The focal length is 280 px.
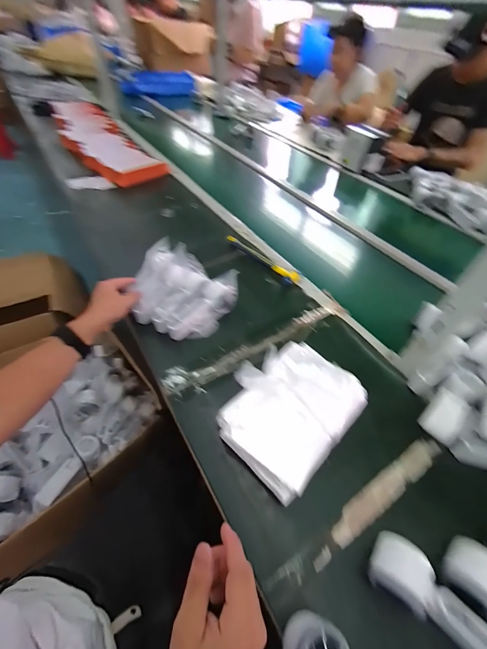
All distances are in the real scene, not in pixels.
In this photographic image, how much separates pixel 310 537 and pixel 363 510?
0.280 ft

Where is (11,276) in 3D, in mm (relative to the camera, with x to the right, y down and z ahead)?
(-994, -207, 1208)

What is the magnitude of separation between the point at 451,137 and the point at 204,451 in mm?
1771

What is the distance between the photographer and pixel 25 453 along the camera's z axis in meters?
0.747

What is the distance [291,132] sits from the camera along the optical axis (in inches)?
65.26

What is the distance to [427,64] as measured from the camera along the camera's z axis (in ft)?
4.180

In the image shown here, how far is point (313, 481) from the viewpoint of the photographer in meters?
0.420

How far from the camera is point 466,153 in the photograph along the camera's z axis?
1252 millimetres

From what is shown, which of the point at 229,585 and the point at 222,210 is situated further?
the point at 222,210

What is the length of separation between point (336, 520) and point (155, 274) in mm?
562

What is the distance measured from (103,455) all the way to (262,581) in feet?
1.934

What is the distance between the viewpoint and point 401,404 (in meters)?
0.515

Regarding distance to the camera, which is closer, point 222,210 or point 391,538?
point 391,538

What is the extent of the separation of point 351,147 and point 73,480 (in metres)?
1.555

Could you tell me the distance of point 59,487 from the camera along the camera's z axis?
26.57 inches

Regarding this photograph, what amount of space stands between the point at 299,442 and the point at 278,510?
9.6cm

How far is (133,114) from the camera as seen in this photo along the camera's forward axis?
1771 mm

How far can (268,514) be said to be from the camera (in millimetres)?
397

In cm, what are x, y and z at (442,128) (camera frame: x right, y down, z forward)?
(93.4, -92.0, 132.6)

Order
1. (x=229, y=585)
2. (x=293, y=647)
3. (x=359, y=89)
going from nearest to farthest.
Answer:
(x=229, y=585)
(x=293, y=647)
(x=359, y=89)

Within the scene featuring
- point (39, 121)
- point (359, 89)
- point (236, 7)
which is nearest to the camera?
point (39, 121)

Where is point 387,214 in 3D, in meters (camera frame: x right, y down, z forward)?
(0.758, -0.580, 1.483)

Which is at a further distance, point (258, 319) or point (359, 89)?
point (359, 89)
